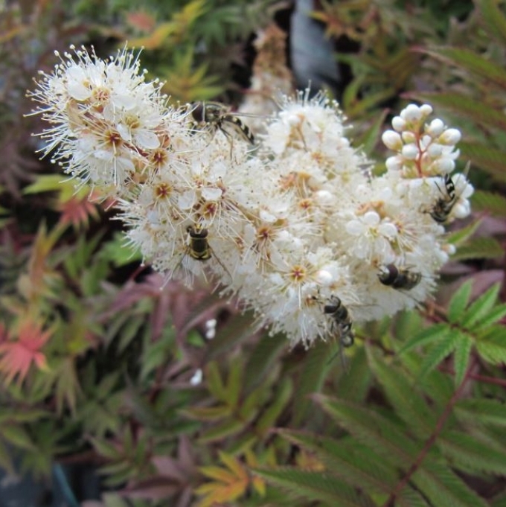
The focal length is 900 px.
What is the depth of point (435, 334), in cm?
14.6
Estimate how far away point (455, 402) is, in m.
0.157
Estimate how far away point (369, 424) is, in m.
0.157
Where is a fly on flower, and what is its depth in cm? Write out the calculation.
Position in the image: (219, 120)
Opposite edges: (193, 106), (254, 137)
Apparent size = sqrt((254 - 193)**2 + (137 - 106)**2) = 68 px
Actual size ~ 1.1 cm
Distance = focal length * actual size / apparent size = 900 * 1.1 / 68 = 14.6 cm
